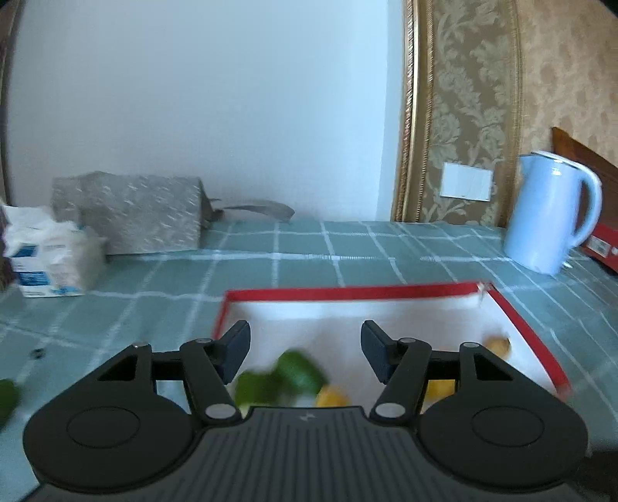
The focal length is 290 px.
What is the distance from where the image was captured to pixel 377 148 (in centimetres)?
71.1

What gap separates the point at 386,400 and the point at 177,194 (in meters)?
0.432

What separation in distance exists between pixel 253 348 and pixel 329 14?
0.767 metres

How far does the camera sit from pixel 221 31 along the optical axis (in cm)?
53.5

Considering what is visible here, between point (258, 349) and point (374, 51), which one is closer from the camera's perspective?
point (258, 349)

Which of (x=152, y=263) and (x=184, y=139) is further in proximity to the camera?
(x=184, y=139)

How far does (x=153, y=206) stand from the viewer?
40.8 centimetres

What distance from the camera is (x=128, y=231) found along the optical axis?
0.402 metres

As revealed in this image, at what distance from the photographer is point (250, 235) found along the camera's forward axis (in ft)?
1.675

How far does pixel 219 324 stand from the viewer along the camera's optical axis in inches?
10.20

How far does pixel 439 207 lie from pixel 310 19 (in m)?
0.599

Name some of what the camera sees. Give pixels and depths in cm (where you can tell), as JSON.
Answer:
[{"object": "blue kettle", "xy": [549, 212], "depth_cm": 41.0}, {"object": "tissue pack", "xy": [50, 255]}, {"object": "grey bag", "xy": [128, 212], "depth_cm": 39.9}]

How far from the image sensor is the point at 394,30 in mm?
538

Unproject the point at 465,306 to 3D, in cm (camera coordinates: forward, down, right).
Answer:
(32.5, 6.3, 20.2)

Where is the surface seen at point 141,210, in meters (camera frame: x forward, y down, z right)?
(0.404, -0.075, -0.263)

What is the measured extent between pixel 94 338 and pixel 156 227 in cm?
21.9

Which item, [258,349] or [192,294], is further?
[192,294]

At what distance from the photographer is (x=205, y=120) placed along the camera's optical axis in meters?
0.633
